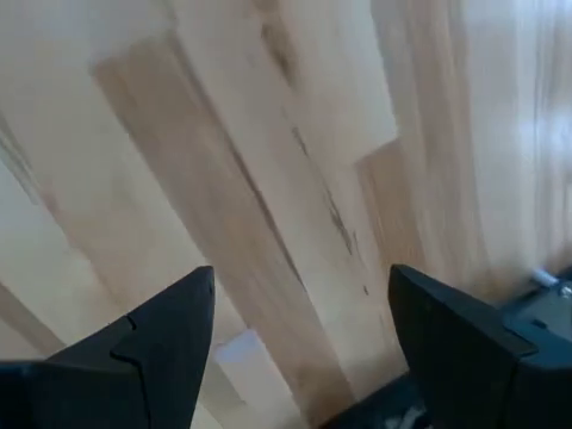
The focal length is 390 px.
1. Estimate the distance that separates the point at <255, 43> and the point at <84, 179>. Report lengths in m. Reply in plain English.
Roughly 0.100 metres.
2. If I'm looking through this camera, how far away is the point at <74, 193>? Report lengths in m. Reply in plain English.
It's roughly 0.173 metres from the lens.
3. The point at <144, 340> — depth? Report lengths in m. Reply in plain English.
Looks like 0.065 metres.
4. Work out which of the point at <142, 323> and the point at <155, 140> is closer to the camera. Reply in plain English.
That's the point at <142, 323>.
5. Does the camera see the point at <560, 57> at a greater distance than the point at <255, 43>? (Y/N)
Y.
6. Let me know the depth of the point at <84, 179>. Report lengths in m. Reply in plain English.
Estimated at 0.173 metres.
